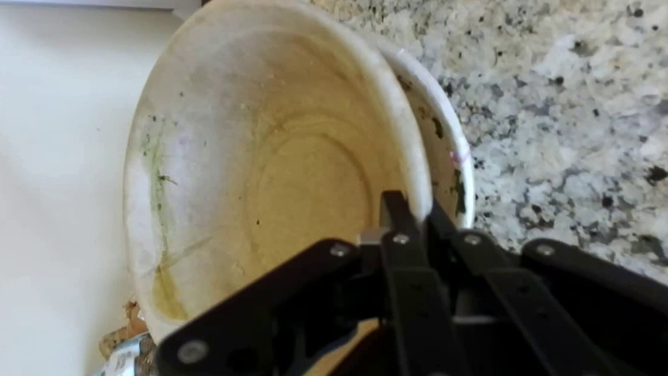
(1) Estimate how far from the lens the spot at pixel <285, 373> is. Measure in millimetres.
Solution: about 103 millimetres
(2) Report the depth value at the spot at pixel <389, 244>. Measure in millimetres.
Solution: about 124 millimetres
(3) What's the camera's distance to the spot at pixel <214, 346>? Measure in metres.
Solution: about 0.086 metres
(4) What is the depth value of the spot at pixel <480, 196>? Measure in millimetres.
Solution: about 309 millimetres
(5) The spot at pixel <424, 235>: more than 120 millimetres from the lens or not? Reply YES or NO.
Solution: YES
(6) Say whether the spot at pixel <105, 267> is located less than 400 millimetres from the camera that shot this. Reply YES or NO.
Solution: NO
